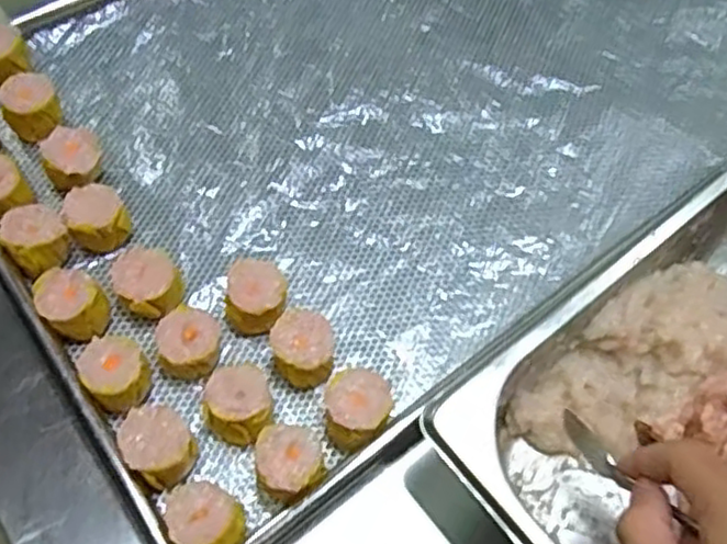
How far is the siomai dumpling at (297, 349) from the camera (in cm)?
42.0
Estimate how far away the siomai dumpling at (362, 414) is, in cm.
39.6
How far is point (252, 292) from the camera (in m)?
0.420
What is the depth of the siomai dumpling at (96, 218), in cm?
46.0
